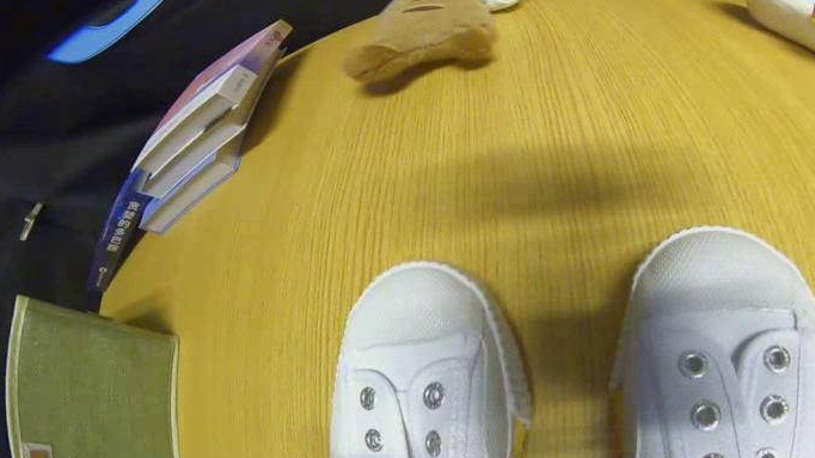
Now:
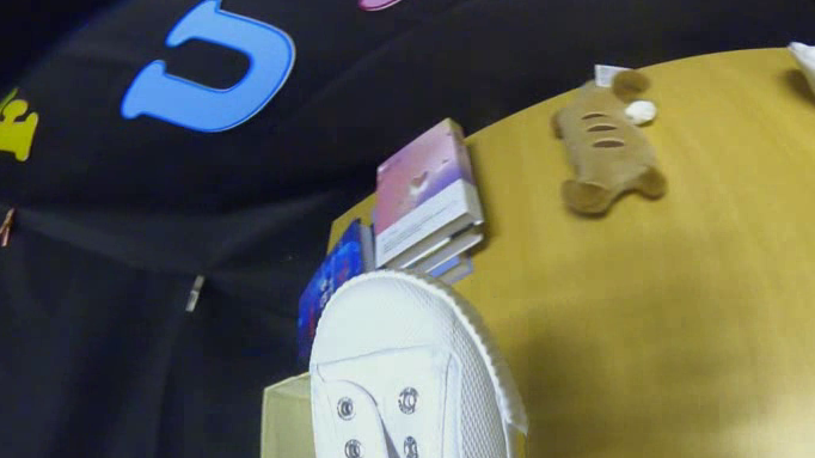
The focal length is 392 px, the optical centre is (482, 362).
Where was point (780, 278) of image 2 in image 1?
[652, 160]
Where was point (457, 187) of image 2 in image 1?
[230, 72]
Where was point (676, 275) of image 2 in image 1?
[466, 154]
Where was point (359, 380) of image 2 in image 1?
moved
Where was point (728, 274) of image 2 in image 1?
[554, 151]
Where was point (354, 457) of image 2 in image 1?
moved
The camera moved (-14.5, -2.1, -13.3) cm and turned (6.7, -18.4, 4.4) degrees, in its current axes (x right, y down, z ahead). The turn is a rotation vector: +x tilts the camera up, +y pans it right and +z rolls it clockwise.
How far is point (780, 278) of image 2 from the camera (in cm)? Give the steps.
In image 1: (652, 160)
Lens distortion: too large to triangulate
Depth ~ 27.6 cm
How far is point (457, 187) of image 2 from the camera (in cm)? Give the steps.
In image 1: (230, 72)
Lens distortion: too large to triangulate
Depth ~ 43.3 cm
